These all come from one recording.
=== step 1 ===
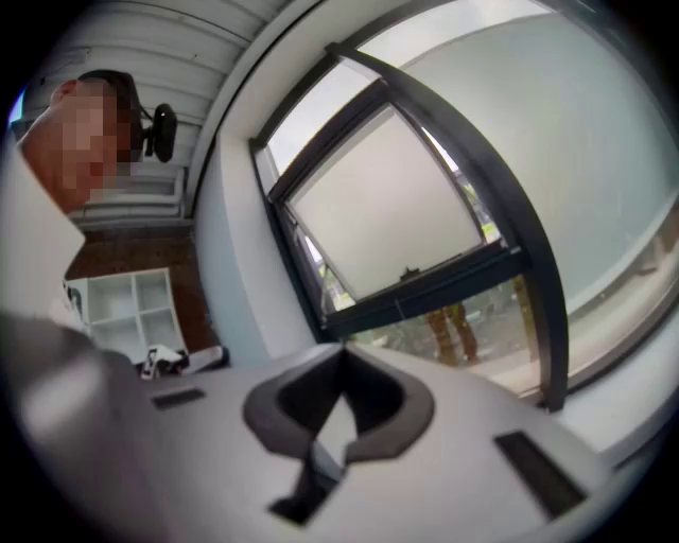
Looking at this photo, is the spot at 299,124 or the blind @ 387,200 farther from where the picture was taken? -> the spot at 299,124
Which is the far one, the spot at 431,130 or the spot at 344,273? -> the spot at 344,273
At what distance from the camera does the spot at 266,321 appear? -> 63.1 centimetres
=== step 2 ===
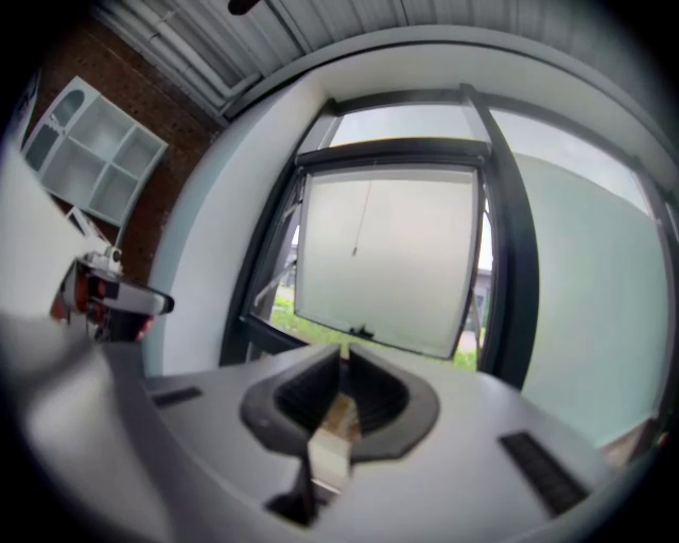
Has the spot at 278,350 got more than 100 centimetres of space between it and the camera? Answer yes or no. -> no
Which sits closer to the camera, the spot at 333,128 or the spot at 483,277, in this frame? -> the spot at 483,277
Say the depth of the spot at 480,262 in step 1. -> 39.3 centimetres
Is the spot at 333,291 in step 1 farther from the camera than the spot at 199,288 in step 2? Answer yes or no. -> yes
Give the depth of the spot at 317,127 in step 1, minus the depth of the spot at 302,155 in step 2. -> 12.4 centimetres
